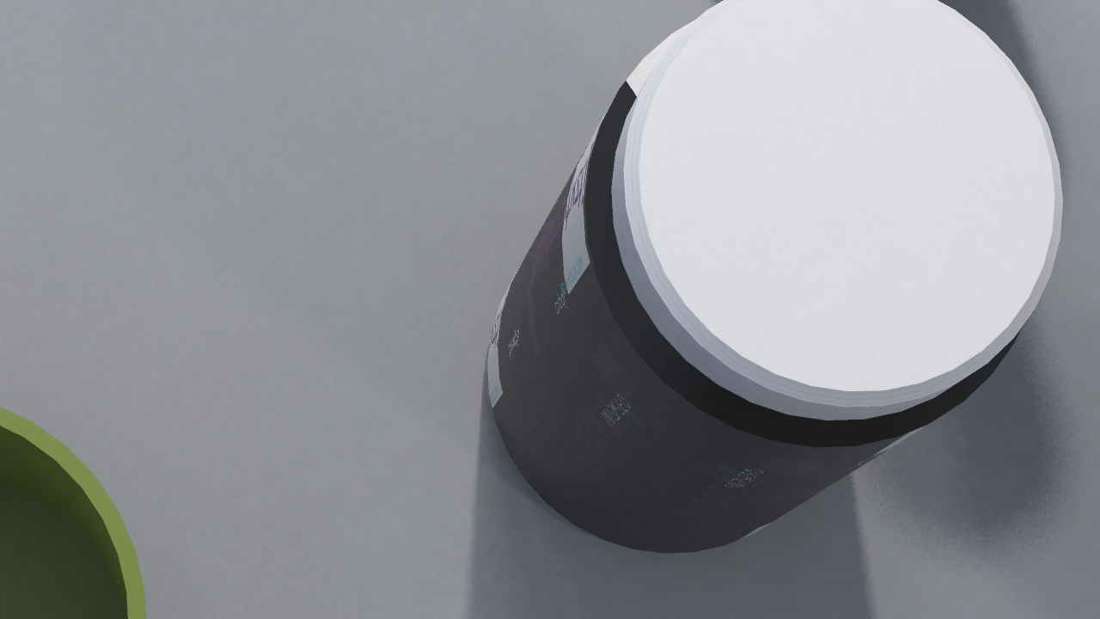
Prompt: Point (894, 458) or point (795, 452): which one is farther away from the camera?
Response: point (894, 458)

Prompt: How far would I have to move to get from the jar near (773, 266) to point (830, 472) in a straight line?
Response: 6 centimetres

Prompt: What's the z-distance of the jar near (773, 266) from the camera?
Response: 39 centimetres

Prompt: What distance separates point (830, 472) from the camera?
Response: 43 centimetres

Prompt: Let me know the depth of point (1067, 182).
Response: 56 centimetres

